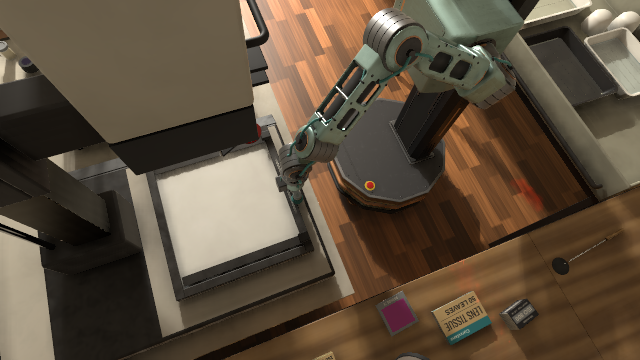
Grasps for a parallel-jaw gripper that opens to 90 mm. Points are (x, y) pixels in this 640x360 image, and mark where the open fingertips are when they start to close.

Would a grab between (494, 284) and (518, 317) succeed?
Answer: No

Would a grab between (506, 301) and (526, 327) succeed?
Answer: Yes

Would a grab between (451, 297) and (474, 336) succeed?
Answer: Yes

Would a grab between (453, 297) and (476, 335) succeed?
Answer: Yes

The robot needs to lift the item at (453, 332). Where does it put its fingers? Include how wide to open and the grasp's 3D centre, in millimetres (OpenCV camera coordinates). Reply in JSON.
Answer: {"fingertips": [[451, 298], [472, 337]], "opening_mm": 90, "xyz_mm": [316, 306, 833]}

